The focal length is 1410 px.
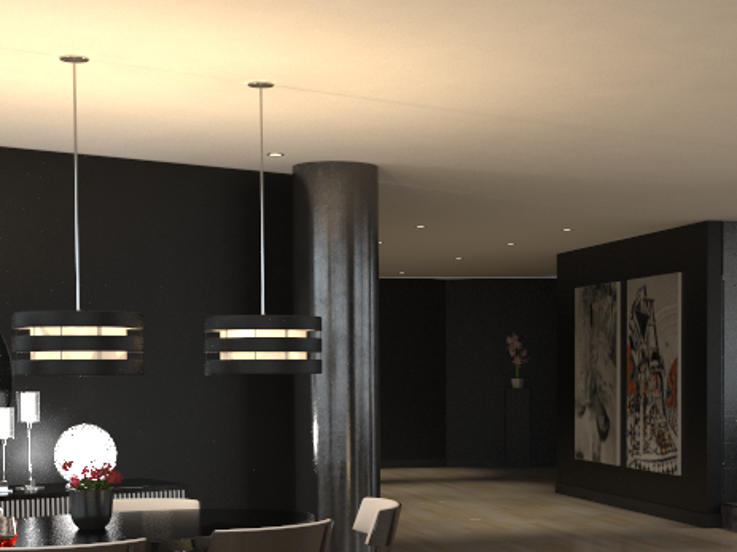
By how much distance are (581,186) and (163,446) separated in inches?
140

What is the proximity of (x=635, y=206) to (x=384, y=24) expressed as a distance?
6298 millimetres

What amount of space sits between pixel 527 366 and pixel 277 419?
11.3 meters

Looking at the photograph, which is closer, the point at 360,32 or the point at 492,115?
the point at 360,32

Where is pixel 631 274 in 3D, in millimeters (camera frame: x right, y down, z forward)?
(2619, -13, 13999)

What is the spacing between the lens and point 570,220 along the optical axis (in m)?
12.5

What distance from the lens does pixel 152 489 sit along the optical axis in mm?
8093

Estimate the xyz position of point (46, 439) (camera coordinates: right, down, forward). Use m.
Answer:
(-1.91, 0.98, 8.38)

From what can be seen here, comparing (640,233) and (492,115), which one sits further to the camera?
(640,233)

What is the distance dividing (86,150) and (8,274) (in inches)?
34.2

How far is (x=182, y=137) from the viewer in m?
8.05

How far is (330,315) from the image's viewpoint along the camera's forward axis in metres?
8.86

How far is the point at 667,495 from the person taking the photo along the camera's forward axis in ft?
42.7

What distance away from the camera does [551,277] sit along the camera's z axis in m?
20.3

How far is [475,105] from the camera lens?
7.07m

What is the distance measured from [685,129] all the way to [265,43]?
2.93 meters

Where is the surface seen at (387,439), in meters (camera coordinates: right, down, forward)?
(0.27, 2.35, 20.05)

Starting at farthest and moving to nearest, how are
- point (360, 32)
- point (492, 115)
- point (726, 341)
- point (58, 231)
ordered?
point (726, 341)
point (58, 231)
point (492, 115)
point (360, 32)

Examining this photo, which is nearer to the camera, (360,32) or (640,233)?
(360,32)

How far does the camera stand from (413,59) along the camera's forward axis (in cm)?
604

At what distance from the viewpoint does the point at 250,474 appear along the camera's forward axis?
916 centimetres

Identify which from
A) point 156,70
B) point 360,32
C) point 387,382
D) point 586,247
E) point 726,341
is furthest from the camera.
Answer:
point 387,382

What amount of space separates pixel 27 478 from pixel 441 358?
40.7 feet
